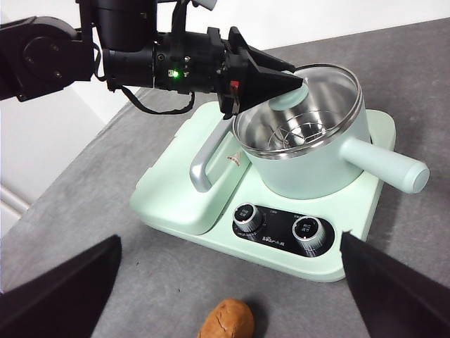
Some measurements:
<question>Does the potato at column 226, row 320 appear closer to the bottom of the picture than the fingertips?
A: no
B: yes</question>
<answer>B</answer>
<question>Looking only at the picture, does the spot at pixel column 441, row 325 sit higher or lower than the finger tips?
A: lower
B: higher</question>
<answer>A</answer>
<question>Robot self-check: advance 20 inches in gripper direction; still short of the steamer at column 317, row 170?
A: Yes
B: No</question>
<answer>B</answer>
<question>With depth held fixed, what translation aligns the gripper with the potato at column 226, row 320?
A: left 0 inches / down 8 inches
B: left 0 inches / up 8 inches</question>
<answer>A</answer>
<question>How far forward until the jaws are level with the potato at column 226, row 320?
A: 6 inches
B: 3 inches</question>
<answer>A</answer>
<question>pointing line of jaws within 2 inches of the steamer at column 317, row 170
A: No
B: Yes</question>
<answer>A</answer>
